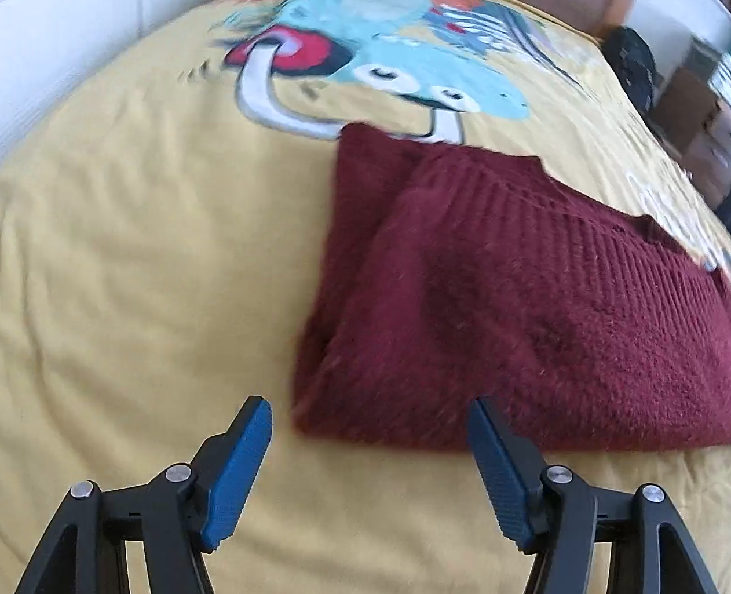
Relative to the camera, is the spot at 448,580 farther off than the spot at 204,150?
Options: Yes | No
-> No
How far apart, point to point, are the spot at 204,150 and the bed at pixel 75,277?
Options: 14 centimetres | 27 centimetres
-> 14 centimetres
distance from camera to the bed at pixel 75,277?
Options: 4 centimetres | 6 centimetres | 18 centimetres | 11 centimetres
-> 18 centimetres
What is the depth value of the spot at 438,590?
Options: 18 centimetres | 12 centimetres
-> 12 centimetres
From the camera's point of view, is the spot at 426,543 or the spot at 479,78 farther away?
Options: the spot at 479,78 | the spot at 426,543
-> the spot at 479,78
